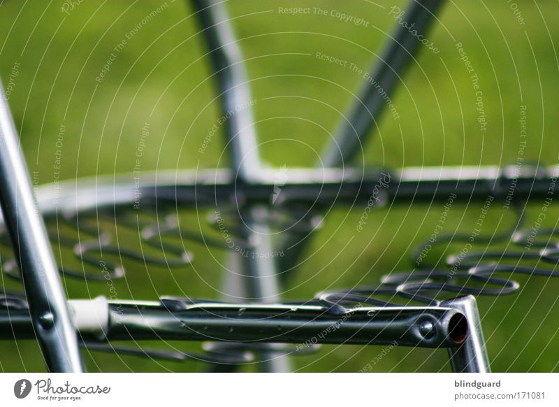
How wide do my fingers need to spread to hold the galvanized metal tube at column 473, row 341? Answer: ~0.8 inches
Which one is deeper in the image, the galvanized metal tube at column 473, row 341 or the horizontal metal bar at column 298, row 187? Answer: the horizontal metal bar
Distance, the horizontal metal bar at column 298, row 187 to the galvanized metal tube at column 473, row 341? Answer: ~12.7 inches
